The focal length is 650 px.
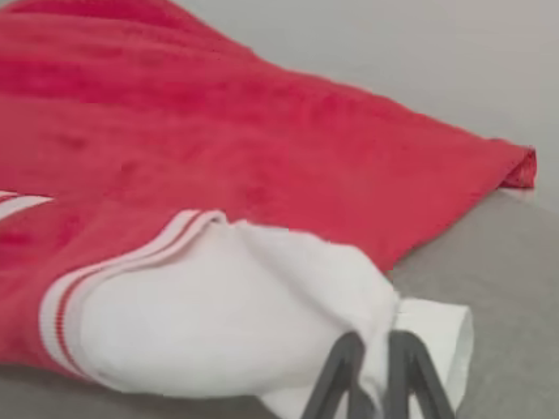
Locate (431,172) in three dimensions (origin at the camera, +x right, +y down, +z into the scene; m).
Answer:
(0.085, -0.020, 0.355)

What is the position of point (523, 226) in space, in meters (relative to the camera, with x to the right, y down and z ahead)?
(0.128, 0.009, 0.327)

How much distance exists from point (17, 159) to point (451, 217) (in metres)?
0.20

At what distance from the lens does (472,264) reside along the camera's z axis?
0.29m

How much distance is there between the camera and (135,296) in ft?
0.55

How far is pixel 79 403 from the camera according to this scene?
22.3 centimetres

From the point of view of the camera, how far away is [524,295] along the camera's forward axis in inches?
11.04

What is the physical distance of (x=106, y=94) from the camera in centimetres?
36.0

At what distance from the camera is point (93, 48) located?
372 mm

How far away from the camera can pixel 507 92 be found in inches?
19.29

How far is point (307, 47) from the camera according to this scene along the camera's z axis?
57.8 cm

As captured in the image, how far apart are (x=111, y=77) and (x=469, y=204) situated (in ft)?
0.66

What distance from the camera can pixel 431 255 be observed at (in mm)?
297

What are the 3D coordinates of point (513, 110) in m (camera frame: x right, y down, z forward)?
(0.184, -0.078, 0.493)
